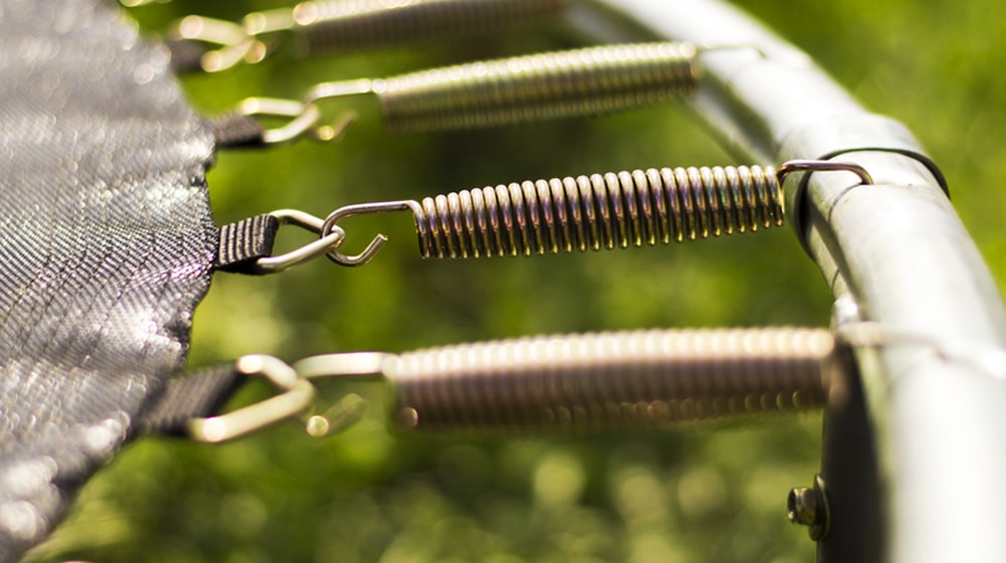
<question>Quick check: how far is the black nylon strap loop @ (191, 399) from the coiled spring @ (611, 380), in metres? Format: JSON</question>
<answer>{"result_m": 0.103}</answer>
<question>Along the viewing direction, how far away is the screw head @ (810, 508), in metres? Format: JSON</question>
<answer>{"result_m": 0.385}</answer>
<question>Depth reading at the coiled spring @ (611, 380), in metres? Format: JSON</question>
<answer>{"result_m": 0.362}</answer>
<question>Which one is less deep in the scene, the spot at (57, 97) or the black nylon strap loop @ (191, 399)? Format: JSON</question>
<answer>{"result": "black nylon strap loop @ (191, 399)"}</answer>
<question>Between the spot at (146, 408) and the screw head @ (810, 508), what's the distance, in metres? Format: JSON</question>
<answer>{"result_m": 0.165}</answer>
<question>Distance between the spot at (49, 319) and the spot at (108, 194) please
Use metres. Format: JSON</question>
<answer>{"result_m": 0.070}</answer>
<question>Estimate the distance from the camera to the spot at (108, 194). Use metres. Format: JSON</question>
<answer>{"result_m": 0.465}</answer>
